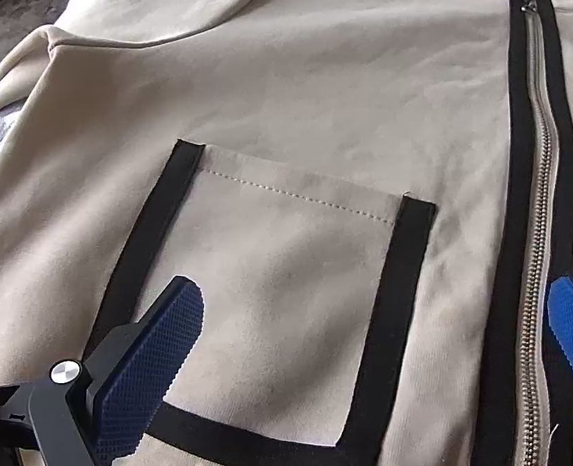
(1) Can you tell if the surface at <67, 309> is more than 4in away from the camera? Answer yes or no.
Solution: yes
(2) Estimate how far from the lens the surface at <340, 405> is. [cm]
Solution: ~14.8cm
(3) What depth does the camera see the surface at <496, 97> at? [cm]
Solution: ~20.8cm
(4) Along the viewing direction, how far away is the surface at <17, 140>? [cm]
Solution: ~17.6cm
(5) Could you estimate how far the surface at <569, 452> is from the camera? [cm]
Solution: ~12.9cm
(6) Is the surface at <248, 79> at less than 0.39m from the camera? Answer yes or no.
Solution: yes
